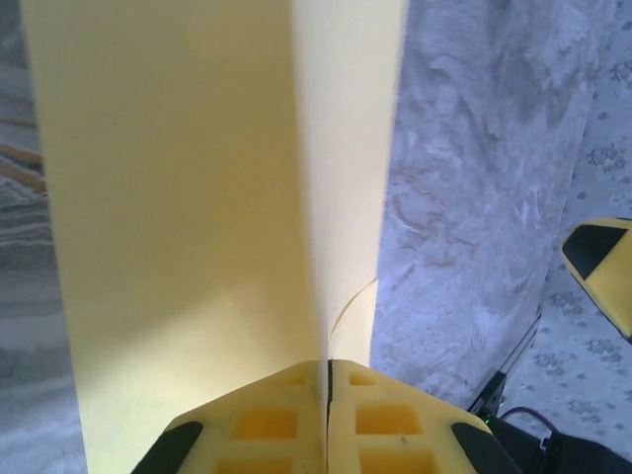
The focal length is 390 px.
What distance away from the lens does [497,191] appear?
29.1 centimetres

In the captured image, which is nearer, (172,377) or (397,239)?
(172,377)

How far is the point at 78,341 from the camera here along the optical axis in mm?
85

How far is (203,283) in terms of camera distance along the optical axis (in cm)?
10.5

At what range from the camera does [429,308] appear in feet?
0.803

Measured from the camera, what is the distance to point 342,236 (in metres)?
0.153

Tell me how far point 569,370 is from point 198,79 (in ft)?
2.380

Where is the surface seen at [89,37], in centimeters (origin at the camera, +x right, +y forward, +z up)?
(-4.4, 7.3, 3.8)

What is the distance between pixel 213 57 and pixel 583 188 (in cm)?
62.4

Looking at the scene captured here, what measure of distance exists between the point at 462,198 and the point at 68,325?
0.714ft

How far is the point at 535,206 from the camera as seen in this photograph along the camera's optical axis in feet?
1.338

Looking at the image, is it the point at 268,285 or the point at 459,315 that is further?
the point at 459,315

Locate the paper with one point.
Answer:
[198, 197]

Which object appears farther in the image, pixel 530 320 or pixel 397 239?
pixel 530 320

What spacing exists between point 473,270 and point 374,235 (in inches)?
6.21

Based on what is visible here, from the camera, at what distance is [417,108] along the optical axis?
172 mm

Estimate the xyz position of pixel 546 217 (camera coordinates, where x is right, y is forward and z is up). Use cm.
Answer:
(27.7, 47.1, 2.4)

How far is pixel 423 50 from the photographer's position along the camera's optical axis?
0.164 meters
